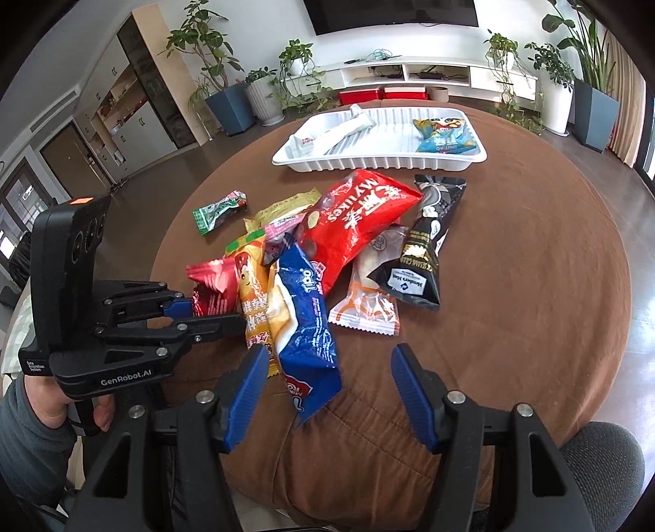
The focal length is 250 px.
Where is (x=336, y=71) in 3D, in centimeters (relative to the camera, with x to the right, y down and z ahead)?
(6.2, -164.0, 141.3)

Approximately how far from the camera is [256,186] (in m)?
0.341

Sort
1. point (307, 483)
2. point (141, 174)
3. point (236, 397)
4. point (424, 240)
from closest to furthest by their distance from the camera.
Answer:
point (236, 397)
point (307, 483)
point (424, 240)
point (141, 174)

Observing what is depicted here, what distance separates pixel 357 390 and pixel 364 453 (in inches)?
1.64

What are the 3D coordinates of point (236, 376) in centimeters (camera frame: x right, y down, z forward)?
(-3.3, 3.3, 8.2)

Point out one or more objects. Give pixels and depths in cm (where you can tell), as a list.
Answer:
- grey chair (594, 458)
- big red packet (352, 221): 17.2 cm
- black packet (422, 254): 15.5 cm
- blue Tipo packet (305, 327): 14.4 cm

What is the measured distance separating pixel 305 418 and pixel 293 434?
21 mm

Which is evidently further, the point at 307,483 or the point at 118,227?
the point at 118,227

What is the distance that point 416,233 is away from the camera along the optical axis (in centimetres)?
16.3

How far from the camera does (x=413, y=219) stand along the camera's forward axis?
222mm

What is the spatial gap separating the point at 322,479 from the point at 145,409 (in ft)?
0.375

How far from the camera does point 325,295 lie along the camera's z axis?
0.184 metres

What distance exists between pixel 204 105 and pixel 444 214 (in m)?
2.984

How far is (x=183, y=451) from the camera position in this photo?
45 mm

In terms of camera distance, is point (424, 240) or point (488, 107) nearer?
point (424, 240)

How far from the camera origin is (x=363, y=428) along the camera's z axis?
0.441 ft

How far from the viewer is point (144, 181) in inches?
99.78

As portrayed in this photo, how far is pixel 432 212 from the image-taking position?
0.170 meters
